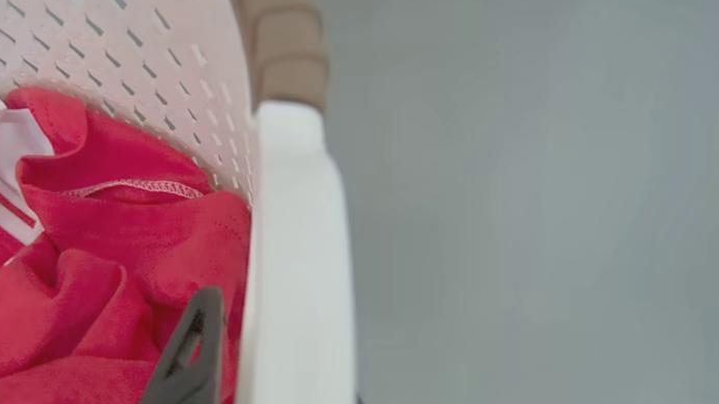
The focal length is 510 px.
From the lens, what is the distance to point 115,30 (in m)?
0.129

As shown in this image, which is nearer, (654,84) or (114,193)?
(114,193)

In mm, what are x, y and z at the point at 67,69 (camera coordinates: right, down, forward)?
(-88, -41, 145)

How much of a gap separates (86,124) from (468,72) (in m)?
0.130

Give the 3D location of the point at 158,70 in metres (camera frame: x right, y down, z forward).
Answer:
(-0.053, -0.036, 0.133)

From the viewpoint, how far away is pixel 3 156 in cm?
14.5

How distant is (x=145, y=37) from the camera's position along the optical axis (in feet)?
0.417

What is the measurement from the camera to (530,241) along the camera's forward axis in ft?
0.614

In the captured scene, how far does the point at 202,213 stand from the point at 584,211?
0.428 ft

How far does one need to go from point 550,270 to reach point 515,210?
0.023m

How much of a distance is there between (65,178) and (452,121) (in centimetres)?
13.0

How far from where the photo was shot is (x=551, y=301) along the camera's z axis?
18.6 centimetres

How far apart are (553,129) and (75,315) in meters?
0.165

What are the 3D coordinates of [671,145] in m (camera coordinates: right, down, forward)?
(0.105, -0.018, 0.206)

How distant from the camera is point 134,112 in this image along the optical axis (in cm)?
14.9

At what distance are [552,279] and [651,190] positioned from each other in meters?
0.048

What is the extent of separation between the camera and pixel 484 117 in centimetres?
19.3

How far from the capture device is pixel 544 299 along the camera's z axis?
0.186 m

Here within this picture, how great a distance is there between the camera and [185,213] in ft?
0.447
